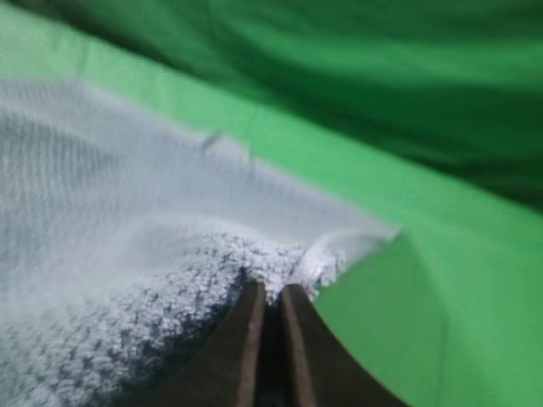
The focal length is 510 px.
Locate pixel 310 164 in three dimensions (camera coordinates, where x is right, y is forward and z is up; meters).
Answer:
(0.054, 0.576, 0.060)

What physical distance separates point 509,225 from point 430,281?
123mm

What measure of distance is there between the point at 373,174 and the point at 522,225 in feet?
0.556

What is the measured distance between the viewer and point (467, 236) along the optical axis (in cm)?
55.6

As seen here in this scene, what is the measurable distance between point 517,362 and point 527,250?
128 mm

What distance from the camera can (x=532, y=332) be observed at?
0.508 metres

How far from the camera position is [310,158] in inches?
22.86

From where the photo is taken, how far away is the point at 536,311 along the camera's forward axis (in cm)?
52.2

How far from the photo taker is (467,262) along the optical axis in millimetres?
540

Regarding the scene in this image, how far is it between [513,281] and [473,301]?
0.179 feet

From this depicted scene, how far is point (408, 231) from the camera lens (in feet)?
1.802

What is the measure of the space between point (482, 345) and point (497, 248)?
11.5 centimetres

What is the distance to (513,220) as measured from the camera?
0.571 m

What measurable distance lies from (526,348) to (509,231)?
0.423ft

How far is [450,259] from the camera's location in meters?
0.540

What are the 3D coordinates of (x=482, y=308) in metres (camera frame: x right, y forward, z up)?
(0.218, 0.515, -0.089)

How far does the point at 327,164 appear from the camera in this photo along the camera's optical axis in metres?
0.579

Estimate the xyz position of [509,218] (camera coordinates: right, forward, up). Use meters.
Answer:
(0.272, 0.572, 0.000)
